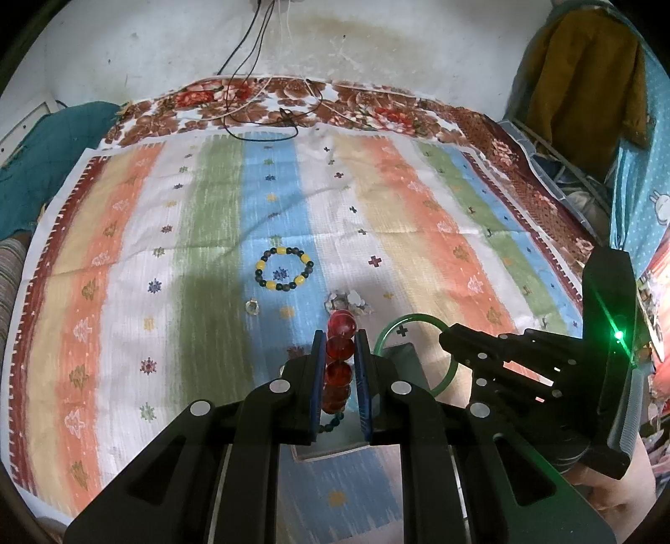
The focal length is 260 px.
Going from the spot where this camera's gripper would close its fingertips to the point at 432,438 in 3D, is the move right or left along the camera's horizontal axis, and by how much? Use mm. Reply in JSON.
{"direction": "right", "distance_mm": 25}

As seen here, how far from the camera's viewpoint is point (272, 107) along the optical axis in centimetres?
65.1

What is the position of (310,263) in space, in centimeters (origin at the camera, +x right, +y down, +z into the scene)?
(-4.1, -1.8, 36.4)

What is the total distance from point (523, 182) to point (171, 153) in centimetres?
119.7

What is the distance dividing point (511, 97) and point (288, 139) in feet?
3.909

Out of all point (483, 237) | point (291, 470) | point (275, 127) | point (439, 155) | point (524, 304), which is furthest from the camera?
point (439, 155)

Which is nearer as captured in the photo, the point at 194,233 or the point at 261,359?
the point at 261,359

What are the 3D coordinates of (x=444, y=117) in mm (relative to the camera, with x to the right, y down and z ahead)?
(421, -635, 827)

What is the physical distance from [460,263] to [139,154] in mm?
784

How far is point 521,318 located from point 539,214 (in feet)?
1.829

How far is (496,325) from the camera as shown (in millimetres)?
371

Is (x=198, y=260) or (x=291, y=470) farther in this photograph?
(x=198, y=260)

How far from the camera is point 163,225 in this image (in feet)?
1.158

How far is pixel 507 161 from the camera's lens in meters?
0.847

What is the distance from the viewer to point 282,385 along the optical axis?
7.9 centimetres

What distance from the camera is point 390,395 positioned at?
0.244 ft

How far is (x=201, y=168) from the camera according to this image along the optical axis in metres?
0.449

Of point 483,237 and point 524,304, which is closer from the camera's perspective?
point 524,304

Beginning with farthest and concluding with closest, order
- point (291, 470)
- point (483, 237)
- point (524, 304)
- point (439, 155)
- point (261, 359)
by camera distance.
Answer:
1. point (439, 155)
2. point (483, 237)
3. point (524, 304)
4. point (261, 359)
5. point (291, 470)

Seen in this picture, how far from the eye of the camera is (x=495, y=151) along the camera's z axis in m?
0.846

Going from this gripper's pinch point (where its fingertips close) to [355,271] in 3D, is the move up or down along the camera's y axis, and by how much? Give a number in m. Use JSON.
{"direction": "up", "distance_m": 0.042}

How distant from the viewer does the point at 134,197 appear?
37.3cm

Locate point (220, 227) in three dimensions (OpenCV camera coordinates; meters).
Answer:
(-0.190, -0.077, 0.376)

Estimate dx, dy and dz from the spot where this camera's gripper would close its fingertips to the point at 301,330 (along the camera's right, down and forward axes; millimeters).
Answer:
(-47, 32, 180)

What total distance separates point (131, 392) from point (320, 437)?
0.227 metres

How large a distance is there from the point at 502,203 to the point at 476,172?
14.7 cm

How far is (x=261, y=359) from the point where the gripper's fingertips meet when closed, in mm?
182
